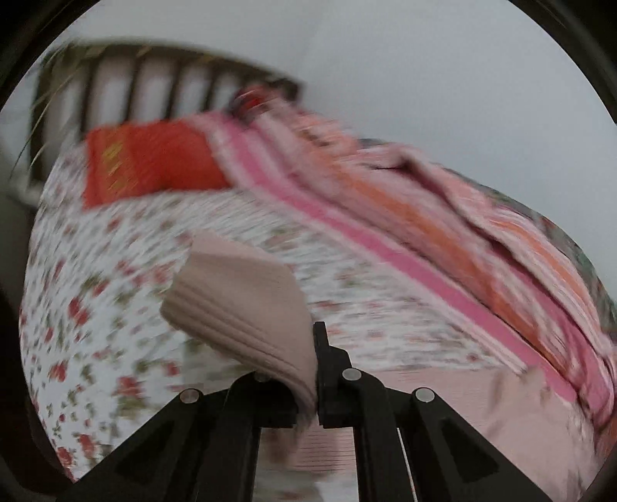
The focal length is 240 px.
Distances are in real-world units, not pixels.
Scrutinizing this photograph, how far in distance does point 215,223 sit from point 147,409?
0.28 m

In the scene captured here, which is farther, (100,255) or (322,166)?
(322,166)

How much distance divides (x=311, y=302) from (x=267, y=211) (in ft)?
0.76

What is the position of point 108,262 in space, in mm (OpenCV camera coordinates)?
(-220, -7, 198)

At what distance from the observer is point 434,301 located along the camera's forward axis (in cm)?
34.8

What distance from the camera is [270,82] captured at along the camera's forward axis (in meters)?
0.69

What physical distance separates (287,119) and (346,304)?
1.475ft

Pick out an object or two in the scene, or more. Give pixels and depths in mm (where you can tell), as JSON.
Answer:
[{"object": "dark slatted headboard", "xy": [173, 86], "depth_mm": 448}, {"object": "pink garment", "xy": [239, 305]}, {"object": "red pillow", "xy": [155, 158], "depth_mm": 368}]

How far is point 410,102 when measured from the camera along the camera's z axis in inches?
23.27

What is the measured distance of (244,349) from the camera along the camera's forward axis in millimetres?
62

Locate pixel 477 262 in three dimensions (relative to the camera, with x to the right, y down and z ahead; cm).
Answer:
(31.4, -1.0, 34.7)

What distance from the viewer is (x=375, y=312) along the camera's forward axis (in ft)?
0.94

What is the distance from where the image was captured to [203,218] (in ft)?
1.11

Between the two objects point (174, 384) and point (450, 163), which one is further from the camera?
point (450, 163)

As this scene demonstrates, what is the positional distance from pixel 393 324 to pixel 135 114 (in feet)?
2.50

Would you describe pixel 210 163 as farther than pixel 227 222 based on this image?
Yes

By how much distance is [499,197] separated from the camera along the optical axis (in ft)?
1.32

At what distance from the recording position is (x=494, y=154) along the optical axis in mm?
485
